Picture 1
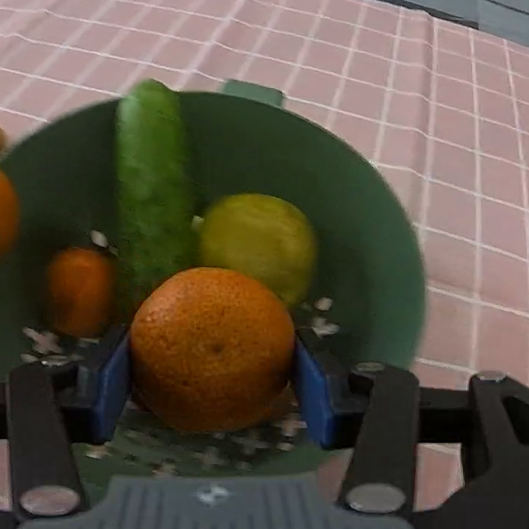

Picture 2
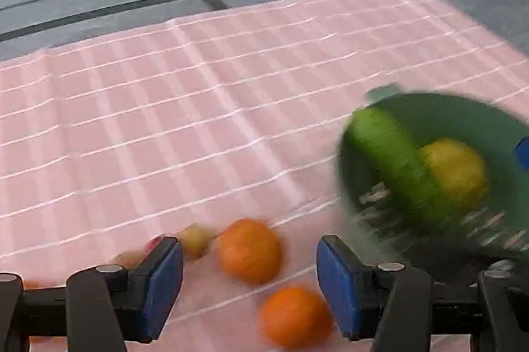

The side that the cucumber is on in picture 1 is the left.
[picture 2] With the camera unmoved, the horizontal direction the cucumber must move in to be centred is left.
